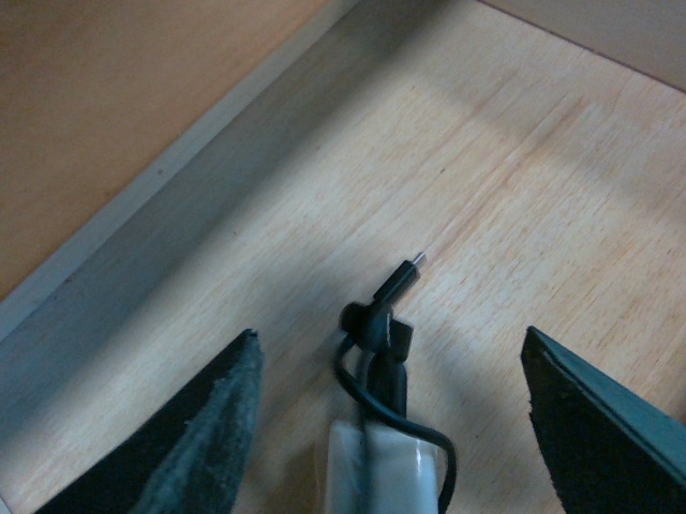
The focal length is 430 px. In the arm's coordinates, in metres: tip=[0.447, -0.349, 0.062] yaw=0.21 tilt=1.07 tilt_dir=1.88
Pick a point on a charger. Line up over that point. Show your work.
Charger: at (375, 470)
Where the gripper would land: (394, 407)
Error right in the picture ≈ -0.007 m
Error up in the picture ≈ -0.021 m
Picture right, in the arm's axes = (cos(yaw), sin(yaw)) = (cos(0.21), sin(0.21)) = (0.978, 0.208)
Picture up, in the arm's axes = (-sin(yaw), cos(yaw)) = (-0.208, 0.978)
Move = error right × picture right + error up × picture up = -0.007 × (0.978, 0.208) + (-0.021) × (-0.208, 0.978) = (-0.002, -0.022) m
Goal = tip + move = (0.447, -0.349) + (-0.002, -0.022) = (0.445, -0.371) m
Distance to move = √((-0.002)² + (-0.022)²) = 0.022 m
Lined up before moving (within 0.02 m)? 0.022 ≥ 0.02, so no
